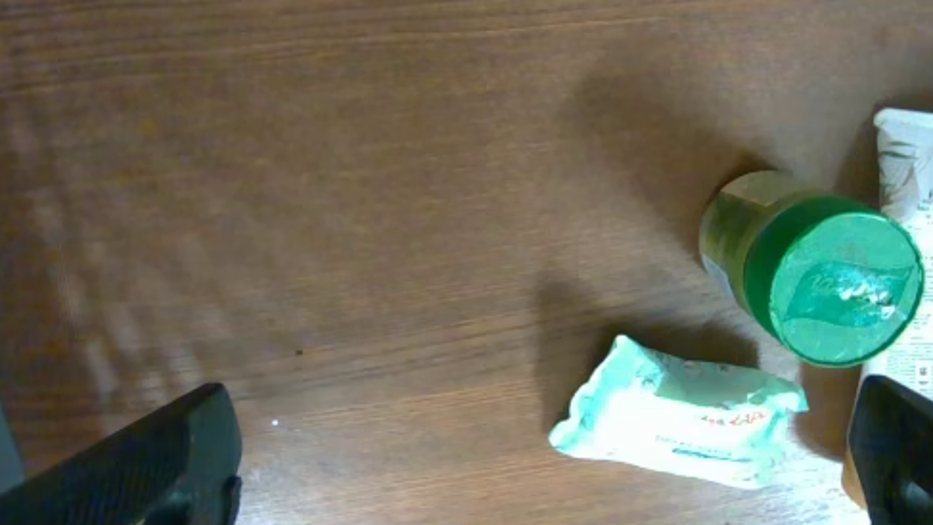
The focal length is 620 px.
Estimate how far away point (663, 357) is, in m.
0.316
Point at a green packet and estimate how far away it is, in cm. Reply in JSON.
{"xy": [682, 416], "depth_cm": 30.0}
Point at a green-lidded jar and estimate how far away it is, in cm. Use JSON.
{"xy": [813, 261], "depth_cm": 23.9}
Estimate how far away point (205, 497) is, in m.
0.087
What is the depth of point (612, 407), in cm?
30.3
